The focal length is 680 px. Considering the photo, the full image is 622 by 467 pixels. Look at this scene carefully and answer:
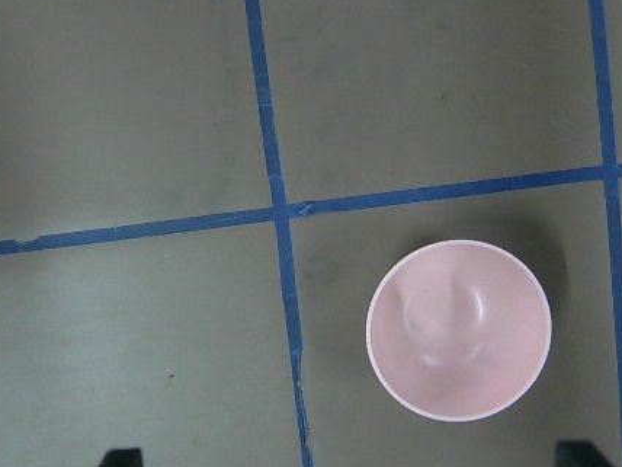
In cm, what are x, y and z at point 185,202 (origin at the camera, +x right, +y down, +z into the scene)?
(-9.0, -2.2, 47.8)

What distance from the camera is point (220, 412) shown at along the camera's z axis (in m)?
0.499

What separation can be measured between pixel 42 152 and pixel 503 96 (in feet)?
1.071

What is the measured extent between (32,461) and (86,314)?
0.393 ft

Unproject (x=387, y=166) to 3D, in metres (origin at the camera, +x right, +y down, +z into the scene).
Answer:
(0.054, -0.048, 0.480)

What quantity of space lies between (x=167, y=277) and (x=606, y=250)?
0.317 meters

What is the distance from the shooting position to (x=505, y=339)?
47.7cm

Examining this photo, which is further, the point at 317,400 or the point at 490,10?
the point at 317,400

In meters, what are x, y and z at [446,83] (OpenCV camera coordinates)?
(0.095, -0.105, 0.473)

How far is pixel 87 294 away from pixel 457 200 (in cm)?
27.4

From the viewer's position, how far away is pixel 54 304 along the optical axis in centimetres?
48.5

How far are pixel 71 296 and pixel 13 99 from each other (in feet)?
0.474

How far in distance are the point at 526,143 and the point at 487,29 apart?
0.084 m

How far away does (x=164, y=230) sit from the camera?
0.480 meters

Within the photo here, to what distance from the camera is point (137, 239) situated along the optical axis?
48.1 cm

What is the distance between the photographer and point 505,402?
1.505 feet

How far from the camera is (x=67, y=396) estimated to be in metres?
0.494

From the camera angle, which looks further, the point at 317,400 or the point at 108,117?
the point at 317,400

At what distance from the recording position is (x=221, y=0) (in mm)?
461

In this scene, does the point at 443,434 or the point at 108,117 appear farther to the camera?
the point at 443,434

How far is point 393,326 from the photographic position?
49.2cm
